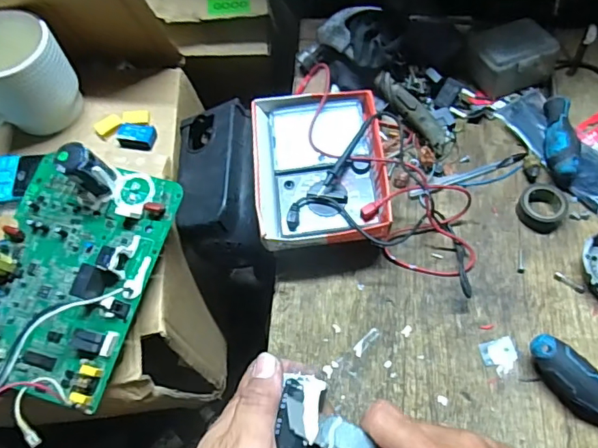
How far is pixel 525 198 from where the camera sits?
1.718 feet

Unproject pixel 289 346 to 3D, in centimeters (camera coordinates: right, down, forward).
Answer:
(-0.8, 11.9, 49.2)

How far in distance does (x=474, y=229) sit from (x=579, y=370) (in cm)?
18.0

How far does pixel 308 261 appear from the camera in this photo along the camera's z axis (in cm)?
53.0

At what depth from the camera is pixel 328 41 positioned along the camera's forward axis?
1.991ft

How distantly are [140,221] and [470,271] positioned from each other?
1.066ft

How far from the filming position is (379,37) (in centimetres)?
58.7

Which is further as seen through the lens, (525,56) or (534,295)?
(525,56)

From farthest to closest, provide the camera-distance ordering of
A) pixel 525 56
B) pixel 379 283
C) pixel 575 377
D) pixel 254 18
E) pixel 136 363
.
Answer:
1. pixel 254 18
2. pixel 525 56
3. pixel 379 283
4. pixel 136 363
5. pixel 575 377

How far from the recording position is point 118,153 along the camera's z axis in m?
0.567

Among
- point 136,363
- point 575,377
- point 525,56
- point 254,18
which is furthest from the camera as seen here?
point 254,18

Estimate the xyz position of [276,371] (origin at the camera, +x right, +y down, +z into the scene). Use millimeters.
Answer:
(-13, 92, 312)

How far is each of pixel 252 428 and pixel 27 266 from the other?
301 millimetres

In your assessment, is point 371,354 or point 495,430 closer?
point 495,430

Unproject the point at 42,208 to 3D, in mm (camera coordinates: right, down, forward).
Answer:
(-234, -14, 496)

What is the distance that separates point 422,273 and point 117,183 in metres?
0.309

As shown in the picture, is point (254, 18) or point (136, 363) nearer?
point (136, 363)

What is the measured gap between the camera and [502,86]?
0.604m

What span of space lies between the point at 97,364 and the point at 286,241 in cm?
19.2

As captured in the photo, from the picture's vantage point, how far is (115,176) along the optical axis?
1.592ft

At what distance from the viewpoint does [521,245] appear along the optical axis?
20.24 inches

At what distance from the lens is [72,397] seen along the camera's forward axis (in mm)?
418

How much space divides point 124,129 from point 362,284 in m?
0.306
